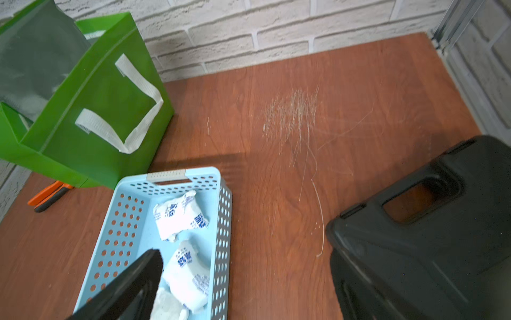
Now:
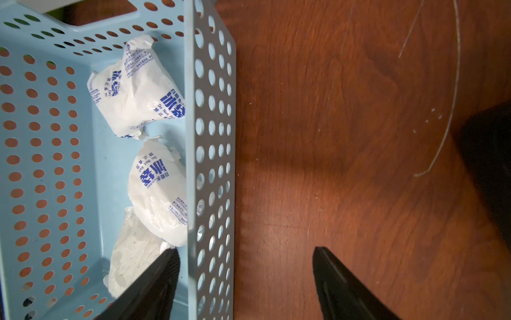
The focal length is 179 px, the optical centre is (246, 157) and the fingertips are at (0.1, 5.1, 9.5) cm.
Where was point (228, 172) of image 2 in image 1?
[226, 258]
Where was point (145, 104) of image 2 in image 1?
[187, 221]
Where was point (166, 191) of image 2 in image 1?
[191, 269]
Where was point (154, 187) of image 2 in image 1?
[185, 267]
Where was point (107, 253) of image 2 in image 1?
out of view
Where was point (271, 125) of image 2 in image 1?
[248, 232]
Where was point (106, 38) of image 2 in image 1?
[171, 189]
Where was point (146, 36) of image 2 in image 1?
[193, 190]
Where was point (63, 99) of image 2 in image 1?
[134, 217]
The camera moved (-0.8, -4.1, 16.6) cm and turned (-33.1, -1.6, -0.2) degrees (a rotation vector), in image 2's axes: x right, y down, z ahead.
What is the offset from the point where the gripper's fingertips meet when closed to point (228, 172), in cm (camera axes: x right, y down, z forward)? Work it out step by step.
Same point in image 1: (226, 258)
Lens distortion: small, but non-square pixels can throw off triangulation
Estimated depth ≈ 15.1 cm
Right of the camera = (x - centre x) * depth / focal length = (228 - 246) * 15.1 / 179 = -1.5 cm
Down from the camera = (y - centre y) * depth / focal length = (172 - 157) * 15.1 / 179 = 1.3 cm
Offset = (right, down, depth) - fingertips = (-1.5, 1.3, 15.1) - (0.1, 5.1, 9.5) = (-1.6, -3.8, 5.6) cm
Between the fingers? no
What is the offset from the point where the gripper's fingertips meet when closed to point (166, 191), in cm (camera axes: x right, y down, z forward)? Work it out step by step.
Same point in image 1: (191, 269)
Lens distortion: small
Without the rotation = (191, 269) rotated by (33.1, 1.6, 0.2) degrees = (204, 153)
Shift in x = 204 - 166 = 38 px
Pixels from centre = 204 - 246 = -42 px
Depth = (focal length * move right - pixels from centre * move ahead) / shift = (179 * (-0.8) - (-42) * 16.6) / 38 = (-143.2 - (-697.2)) / 38 = 554 / 38 = 14.6 cm
Right of the camera ≈ -6.5 cm
Down from the camera ≈ 2.6 cm
Offset = (right, down, depth) - fingertips = (-6.5, 2.6, 14.6) - (0.1, 5.1, 9.5) = (-6.6, -2.5, 5.1) cm
Between the fingers? no
